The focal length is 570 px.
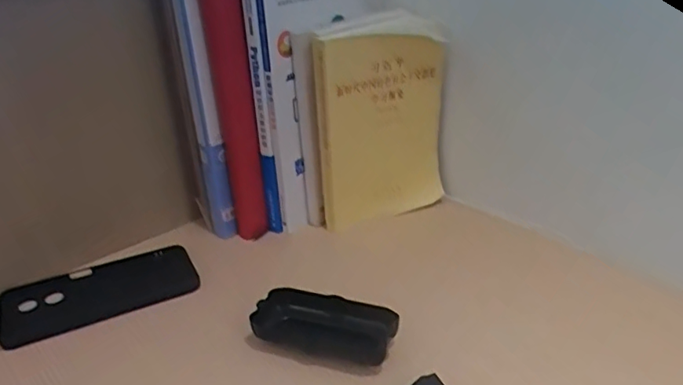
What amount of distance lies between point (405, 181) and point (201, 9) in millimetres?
275

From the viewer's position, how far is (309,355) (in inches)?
17.07

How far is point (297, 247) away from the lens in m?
0.571

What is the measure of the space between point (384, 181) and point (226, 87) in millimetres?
193

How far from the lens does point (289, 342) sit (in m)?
0.444

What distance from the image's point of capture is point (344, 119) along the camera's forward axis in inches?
21.84

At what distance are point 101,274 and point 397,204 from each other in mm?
308

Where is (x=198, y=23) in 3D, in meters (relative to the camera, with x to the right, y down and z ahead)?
(-0.134, -0.158, 0.528)

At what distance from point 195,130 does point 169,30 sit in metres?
0.101

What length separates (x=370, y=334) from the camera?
43.9 cm

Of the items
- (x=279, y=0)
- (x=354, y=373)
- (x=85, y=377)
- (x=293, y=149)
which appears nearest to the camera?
(x=354, y=373)

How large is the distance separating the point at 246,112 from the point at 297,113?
51 millimetres

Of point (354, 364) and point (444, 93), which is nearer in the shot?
point (354, 364)

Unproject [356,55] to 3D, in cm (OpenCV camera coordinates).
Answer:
(1.4, -12.9, 53.2)

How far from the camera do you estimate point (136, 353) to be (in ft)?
1.564

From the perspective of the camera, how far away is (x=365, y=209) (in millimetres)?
606

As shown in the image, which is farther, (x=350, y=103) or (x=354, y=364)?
(x=350, y=103)

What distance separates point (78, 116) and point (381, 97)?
0.279 meters

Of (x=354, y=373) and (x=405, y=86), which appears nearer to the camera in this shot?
(x=354, y=373)

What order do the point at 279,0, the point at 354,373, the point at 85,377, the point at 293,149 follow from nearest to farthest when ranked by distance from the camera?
the point at 354,373
the point at 85,377
the point at 279,0
the point at 293,149

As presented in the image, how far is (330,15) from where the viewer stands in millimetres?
572

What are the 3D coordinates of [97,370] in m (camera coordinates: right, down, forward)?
(-0.201, 0.147, 0.467)

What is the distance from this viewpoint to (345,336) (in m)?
0.445
